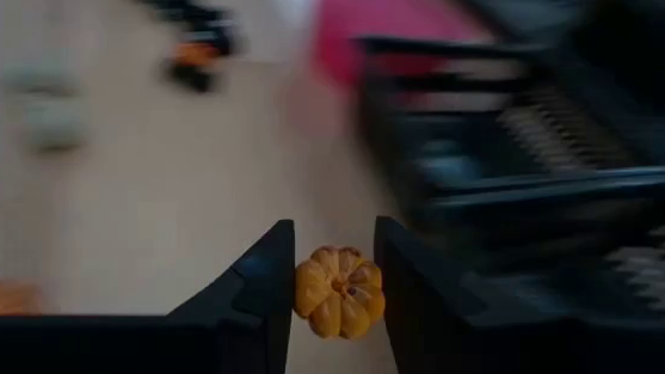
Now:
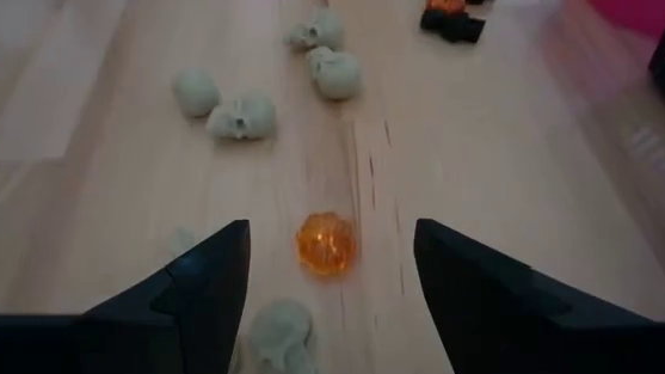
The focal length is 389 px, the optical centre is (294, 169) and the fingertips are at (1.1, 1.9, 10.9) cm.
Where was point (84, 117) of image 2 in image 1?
out of view
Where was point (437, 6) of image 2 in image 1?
[180, 56]
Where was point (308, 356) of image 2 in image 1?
out of view
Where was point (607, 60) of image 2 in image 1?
[328, 111]
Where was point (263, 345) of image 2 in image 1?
out of view
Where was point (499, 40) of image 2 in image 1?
[241, 91]
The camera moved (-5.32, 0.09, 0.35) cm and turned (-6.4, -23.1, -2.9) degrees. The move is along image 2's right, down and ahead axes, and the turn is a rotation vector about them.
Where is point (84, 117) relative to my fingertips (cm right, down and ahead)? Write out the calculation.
Match in image 1: out of view, so can't triangulate
Depth ≈ 20.3 cm
Right of the camera = (x - centre x) · depth / focal length = (84 - 294) · 20.3 / 389 = -11.0 cm
Down from the camera = (y - centre y) · depth / focal length = (117 - 169) · 20.3 / 389 = -2.7 cm
Offset = (right, down, depth) - fingertips = (-11.0, -2.7, 20.3) - (1.1, 1.9, 10.9) = (-12.1, -4.6, 9.4) cm
If I closed now, would that point be between the fingertips? no
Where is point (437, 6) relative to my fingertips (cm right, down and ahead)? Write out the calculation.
Match in image 1: (180, 56)
Lens distortion: small
With the camera's turn undone = (180, 56) rotated by (6.4, 23.1, 2.9) degrees = (346, 9)
Parallax in x = 346 - 437 = -91 px
Pixels from centre = 346 - 294 = 52 px
Depth = (focal length · move right - pixels from centre · move ahead) / parallax = (389 · (-5.32) - 52 · 0.35) / (-91) = (-2069.48 - 18.2) / (-91) = -2087.68 / (-91) = 22.9 cm
Right of the camera = (x - centre x) · depth / focal length = (437 - 294) · 22.9 / 389 = 8.4 cm
Down from the camera = (y - centre y) · depth / focal length = (6 - 169) · 22.9 / 389 = -9.6 cm
Offset = (right, down, depth) - fingertips = (8.4, -9.6, 22.9) - (1.1, 1.9, 10.9) = (7.3, -11.5, 12.0) cm
If I closed now, would that point be between the fingertips? no
